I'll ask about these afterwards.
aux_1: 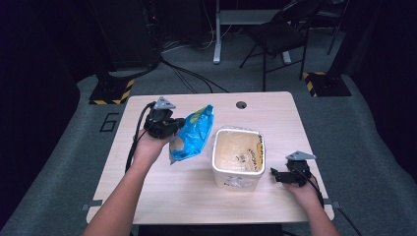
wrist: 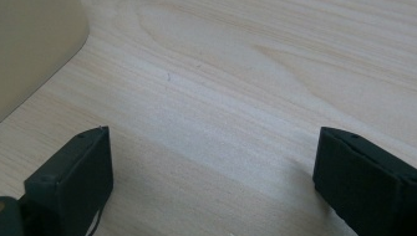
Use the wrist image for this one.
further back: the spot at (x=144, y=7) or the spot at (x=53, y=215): the spot at (x=144, y=7)
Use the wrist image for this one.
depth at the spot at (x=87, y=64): 7.1 inches
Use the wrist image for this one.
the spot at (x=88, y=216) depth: 3.1 inches
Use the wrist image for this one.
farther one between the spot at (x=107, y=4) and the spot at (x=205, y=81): the spot at (x=107, y=4)
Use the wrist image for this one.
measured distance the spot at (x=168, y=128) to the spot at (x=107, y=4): 5.1 inches
